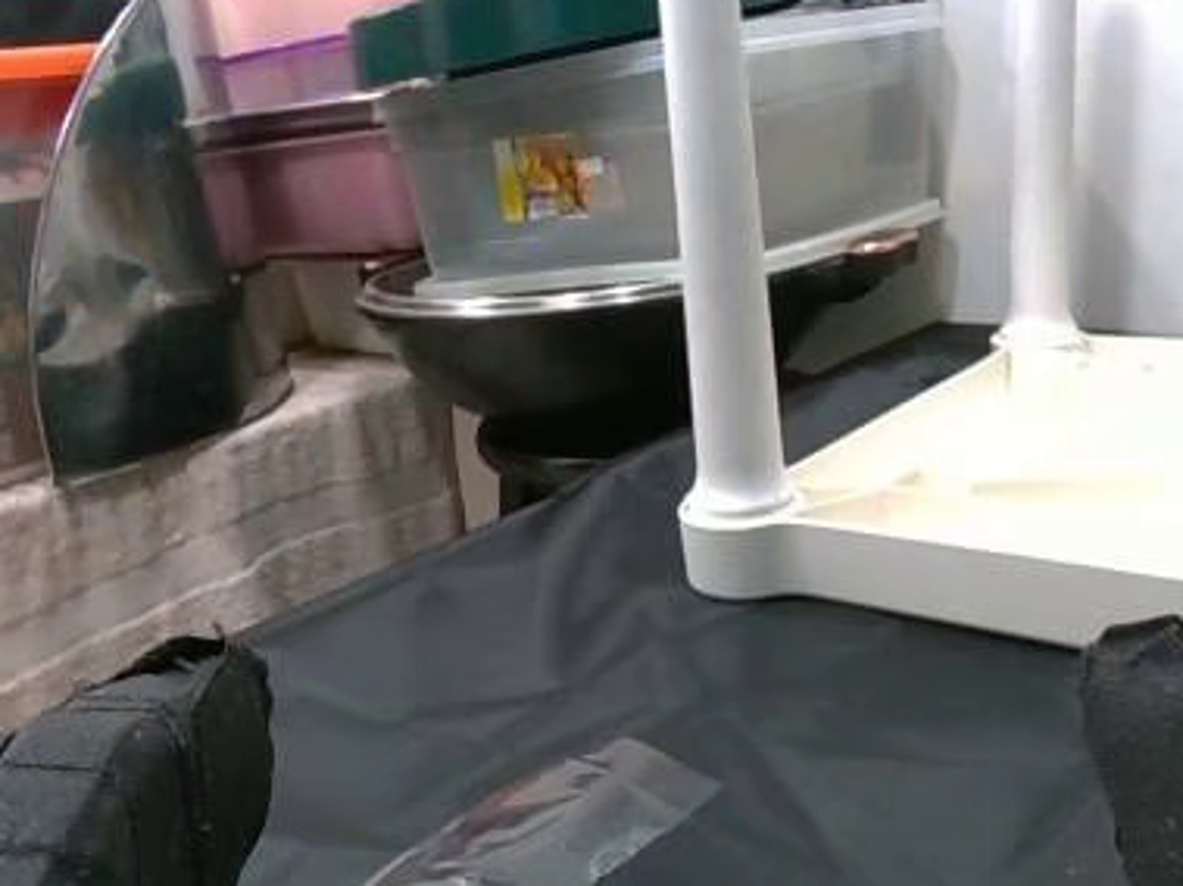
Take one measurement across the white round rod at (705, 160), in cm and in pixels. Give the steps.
True size ≈ 3.0 cm
Opposite edges: (674, 163), (752, 157)
Size in pixels = sqrt((752 - 674)^2 + (163 - 157)^2) = 78 px
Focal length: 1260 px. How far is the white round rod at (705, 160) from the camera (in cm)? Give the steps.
Depth = focal length * true size / size in pixels = 1260 * 3.0 / 78 = 48.5 cm
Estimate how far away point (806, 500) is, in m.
0.53
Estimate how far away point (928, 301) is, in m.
0.97
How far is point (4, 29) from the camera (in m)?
0.91
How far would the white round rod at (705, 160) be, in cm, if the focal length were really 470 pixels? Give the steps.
Depth = focal length * true size / size in pixels = 470 * 3.0 / 78 = 18.1 cm
